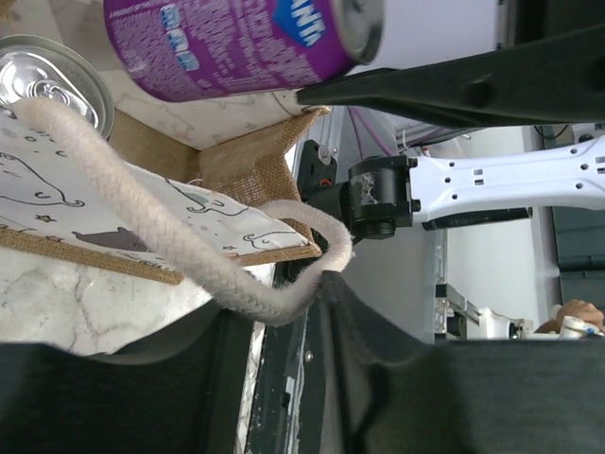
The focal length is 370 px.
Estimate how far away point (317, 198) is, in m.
0.469
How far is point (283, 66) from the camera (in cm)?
13.9
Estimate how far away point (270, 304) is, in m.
0.105
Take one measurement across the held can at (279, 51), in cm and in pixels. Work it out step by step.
Real size ≈ 11.2 cm
Edge pixels: (115, 51), (376, 51)
Apparent size = 376 - 115 = 261 px
